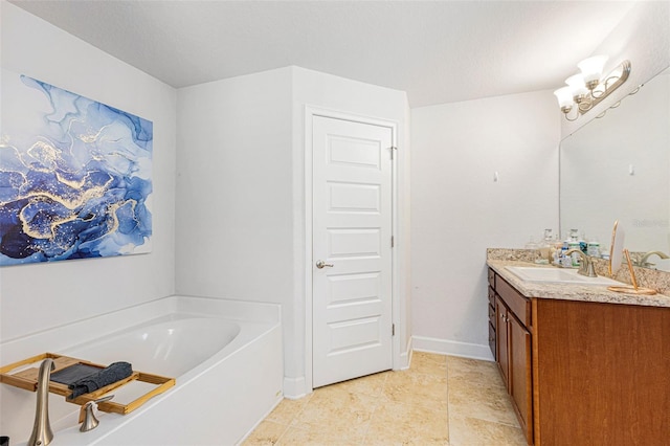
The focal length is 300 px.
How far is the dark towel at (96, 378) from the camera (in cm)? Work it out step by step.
Edge pixels: (67, 396), (132, 368)
Actual span ≈ 28.8 cm
Apparent span = √((132 - 67)² + (396 - 368)²) = 71 px
Distance = focal length × actual span / apparent span = 300 × 28.8 / 71 = 121.7 cm
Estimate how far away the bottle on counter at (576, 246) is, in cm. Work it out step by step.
Edge pixels: (572, 228), (575, 267)
Actual span ≈ 28.3 cm
Apparent span = √((575 - 572)² + (267 - 228)²) = 39 px
Distance = focal length × actual span / apparent span = 300 × 28.3 / 39 = 217.7 cm
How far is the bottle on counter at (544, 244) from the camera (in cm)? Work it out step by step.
Edge pixels: (546, 228), (544, 263)
Actual span ≈ 29.5 cm
Apparent span = √((546 - 544)² + (263 - 228)²) = 35 px
Distance = focal length × actual span / apparent span = 300 × 29.5 / 35 = 252.9 cm
